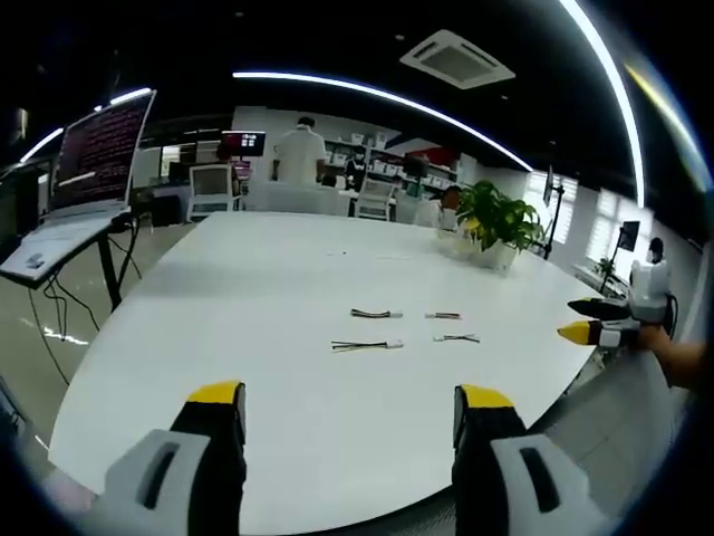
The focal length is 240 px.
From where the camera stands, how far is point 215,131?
386.8 cm

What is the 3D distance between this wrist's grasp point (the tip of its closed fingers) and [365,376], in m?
0.161

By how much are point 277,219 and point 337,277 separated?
0.609m

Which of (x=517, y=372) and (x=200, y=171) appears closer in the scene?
(x=517, y=372)

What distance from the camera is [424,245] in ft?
3.122

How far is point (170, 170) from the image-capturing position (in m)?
3.375

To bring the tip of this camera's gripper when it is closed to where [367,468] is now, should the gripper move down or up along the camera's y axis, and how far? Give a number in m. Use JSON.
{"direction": "down", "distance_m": 0.119}

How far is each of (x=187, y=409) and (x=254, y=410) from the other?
156 mm

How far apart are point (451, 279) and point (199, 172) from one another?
2331 millimetres

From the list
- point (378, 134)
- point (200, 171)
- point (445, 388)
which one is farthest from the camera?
point (378, 134)

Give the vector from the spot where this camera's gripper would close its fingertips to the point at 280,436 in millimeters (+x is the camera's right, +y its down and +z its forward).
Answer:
(-65, 97, 51)

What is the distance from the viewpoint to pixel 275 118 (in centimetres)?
433.4

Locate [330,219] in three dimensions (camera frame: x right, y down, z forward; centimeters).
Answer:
(-11.2, -28.4, 113.0)

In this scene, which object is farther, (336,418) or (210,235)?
(210,235)

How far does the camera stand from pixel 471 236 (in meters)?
0.824

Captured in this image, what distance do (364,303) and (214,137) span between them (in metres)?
5.689

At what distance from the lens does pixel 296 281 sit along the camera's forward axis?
0.467 metres

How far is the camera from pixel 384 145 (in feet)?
17.753

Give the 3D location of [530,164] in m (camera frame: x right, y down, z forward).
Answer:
(4.604, -2.928, 4.288)

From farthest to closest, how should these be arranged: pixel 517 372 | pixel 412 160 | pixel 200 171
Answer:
pixel 412 160, pixel 200 171, pixel 517 372

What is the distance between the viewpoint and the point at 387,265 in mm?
646

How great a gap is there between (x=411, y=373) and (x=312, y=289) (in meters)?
0.248

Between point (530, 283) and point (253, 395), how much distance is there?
984 millimetres

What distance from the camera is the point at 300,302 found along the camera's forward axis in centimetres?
39.9

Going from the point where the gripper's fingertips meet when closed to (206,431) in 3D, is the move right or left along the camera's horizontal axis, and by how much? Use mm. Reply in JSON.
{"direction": "left", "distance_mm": 49}

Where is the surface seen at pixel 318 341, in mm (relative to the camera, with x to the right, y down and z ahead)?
(-49, 88, 315)
